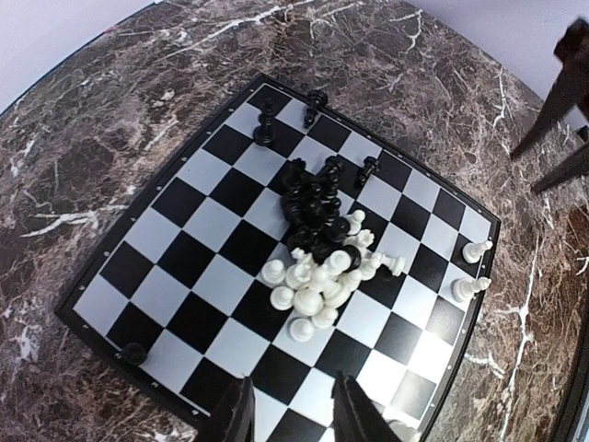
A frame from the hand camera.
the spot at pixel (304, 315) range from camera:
8 inches
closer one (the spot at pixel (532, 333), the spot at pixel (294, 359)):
the spot at pixel (294, 359)
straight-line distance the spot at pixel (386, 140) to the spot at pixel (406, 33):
9 inches
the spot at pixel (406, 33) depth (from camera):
15 inches
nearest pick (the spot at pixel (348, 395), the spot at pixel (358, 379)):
the spot at pixel (348, 395)
